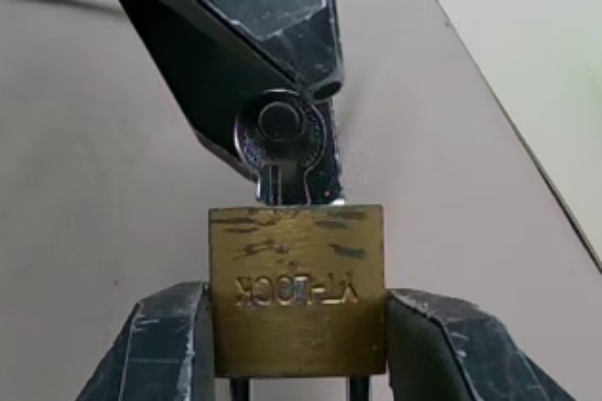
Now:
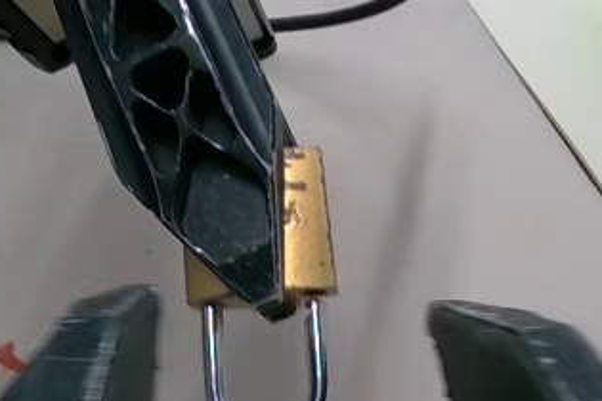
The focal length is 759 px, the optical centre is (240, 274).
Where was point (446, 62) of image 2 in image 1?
[438, 107]
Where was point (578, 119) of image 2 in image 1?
[568, 179]
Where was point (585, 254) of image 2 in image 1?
[571, 321]
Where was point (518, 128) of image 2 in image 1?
[508, 183]
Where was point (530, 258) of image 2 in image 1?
[515, 321]
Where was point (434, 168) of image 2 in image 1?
[421, 218]
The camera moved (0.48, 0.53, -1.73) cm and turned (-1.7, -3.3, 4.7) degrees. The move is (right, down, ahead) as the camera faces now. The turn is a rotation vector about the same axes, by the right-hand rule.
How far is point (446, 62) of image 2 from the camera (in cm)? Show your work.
In image 1: (438, 107)
Lens distortion: small
Corrected for the turn = (438, 107) rotated by (1.7, 3.3, -4.7) degrees = (471, 62)
Parallax in x = 471 − 446 = 25 px
Pixels from centre = 471 − 240 = 231 px
Depth = (focal length × move right − pixels from centre × move ahead) / parallax = (759 × 0.48 − 231 × (-1.73)) / 25 = (364.32 − (-399.63)) / 25 = 763.95 / 25 = 30.6 cm
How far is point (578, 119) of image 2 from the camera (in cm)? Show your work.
In image 1: (568, 179)
Lens distortion: small
Corrected for the turn = (568, 179) rotated by (1.7, 3.3, -4.7) degrees = (613, 124)
Parallax in x = 613 − 578 = 35 px
Pixels from centre = 613 − 240 = 373 px
Depth = (focal length × move right − pixels from centre × move ahead) / parallax = (759 × 0.48 − 373 × (-1.73)) / 35 = (364.32 − (-645.29)) / 35 = 1009.61 / 35 = 28.8 cm
